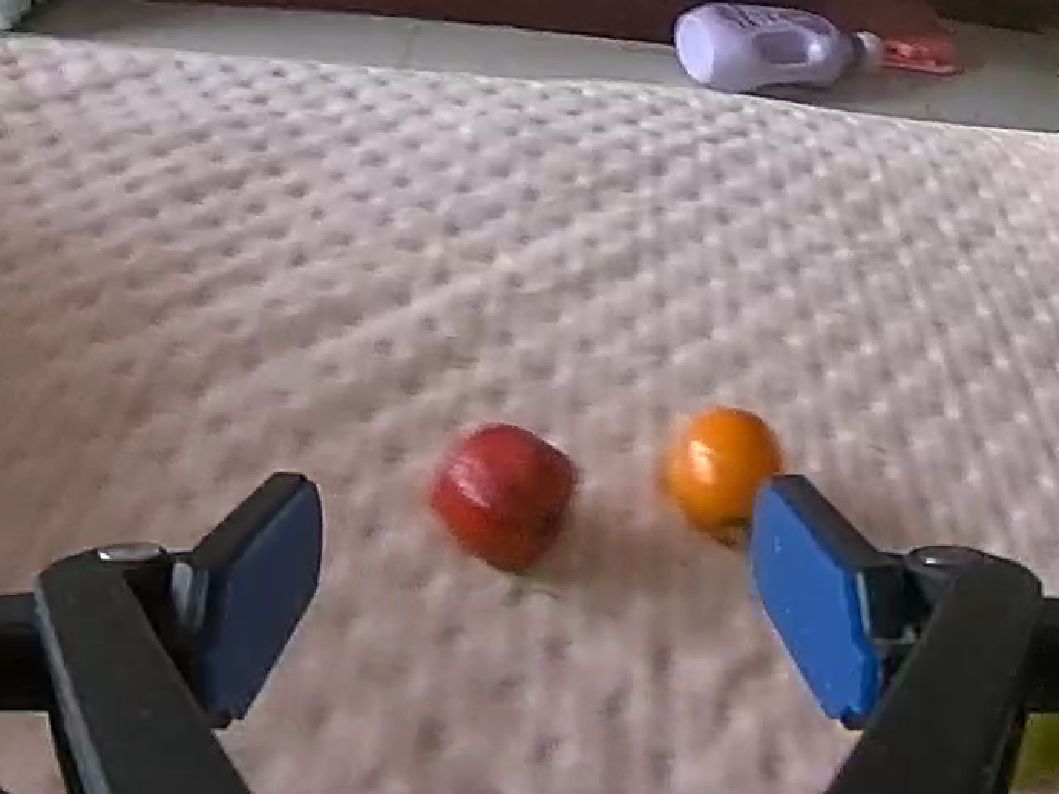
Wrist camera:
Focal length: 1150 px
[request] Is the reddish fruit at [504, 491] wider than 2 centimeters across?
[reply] yes
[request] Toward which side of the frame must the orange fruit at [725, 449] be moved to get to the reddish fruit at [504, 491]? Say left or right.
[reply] left
